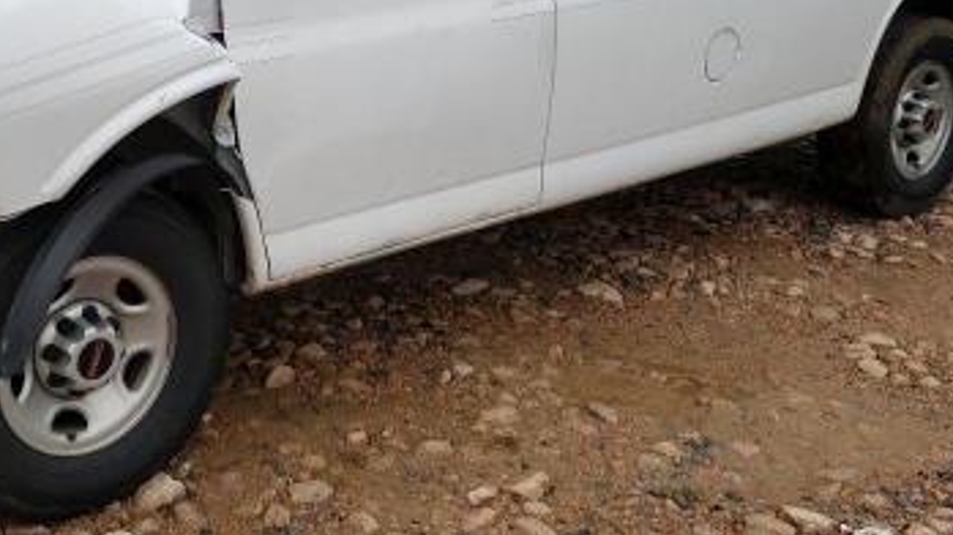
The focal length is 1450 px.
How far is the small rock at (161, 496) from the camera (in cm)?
339.8
